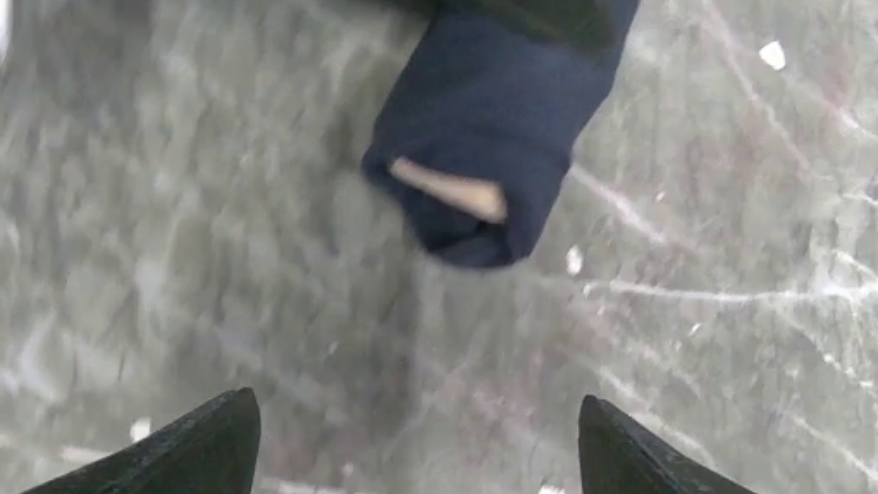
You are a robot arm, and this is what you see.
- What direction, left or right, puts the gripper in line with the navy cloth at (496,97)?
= right
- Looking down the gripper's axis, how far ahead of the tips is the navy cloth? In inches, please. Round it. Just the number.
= 3
